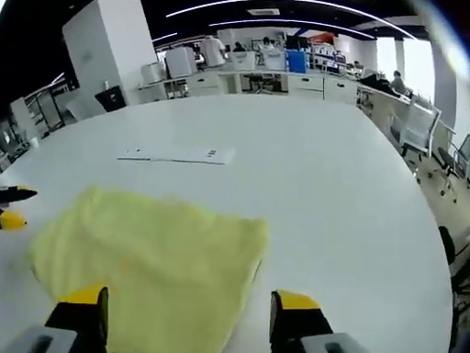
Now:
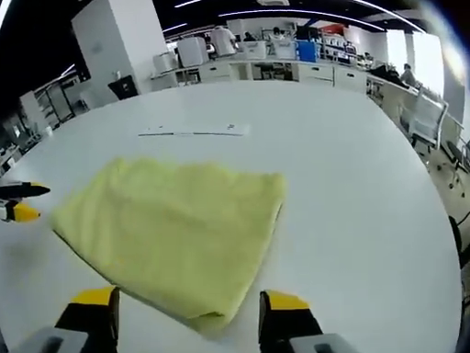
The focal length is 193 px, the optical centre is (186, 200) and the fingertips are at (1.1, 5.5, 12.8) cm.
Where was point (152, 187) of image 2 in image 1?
[123, 228]
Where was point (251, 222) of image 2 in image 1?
[227, 278]
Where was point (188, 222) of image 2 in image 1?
[159, 274]
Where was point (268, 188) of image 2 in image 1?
[248, 237]
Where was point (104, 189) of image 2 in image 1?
[75, 225]
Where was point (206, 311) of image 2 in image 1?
out of view
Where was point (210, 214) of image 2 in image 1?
[182, 268]
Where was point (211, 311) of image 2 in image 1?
out of view
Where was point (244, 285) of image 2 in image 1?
out of view
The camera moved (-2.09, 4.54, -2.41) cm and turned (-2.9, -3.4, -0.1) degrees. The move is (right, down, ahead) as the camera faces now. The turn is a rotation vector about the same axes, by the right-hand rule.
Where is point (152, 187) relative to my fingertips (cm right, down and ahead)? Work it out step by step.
Match in image 1: (123, 228)
Lens distortion: small
Corrected for the turn = (123, 228) rotated by (2.9, 3.4, 0.1) degrees = (136, 218)
Disparity in y = 218 - 187 = 31 px
Pixels from centre = 218 - 200 = 18 px
Depth = (focal length * move down - pixels from centre * move ahead) / disparity = (193 * 4.54 - 18 * (-2.41)) / 31 = (876.22 - (-43.38)) / 31 = 919.6 / 31 = 29.7 cm
Right of the camera = (x - centre x) * depth / focal length = (152 - 186) * 29.7 / 193 = -5.2 cm
Down from the camera = (y - centre y) * depth / focal length = (187 - 200) * 29.7 / 193 = -2.0 cm
Offset = (right, down, depth) - fingertips = (-5.2, -2.0, 29.7) - (1.1, 5.5, 12.8) = (-6.3, -7.5, 16.9) cm
Between the fingers? no
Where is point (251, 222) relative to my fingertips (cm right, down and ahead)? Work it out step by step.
Match in image 1: (227, 278)
Lens distortion: too large to triangulate
Estimated depth: about 20.2 cm
Right of the camera: about 7.2 cm
Down from the camera: about 2.3 cm
Offset = (right, down, depth) - fingertips = (7.2, 2.3, 20.2) - (1.1, 5.5, 12.8) = (6.1, -3.2, 7.4) cm
Between the fingers? no
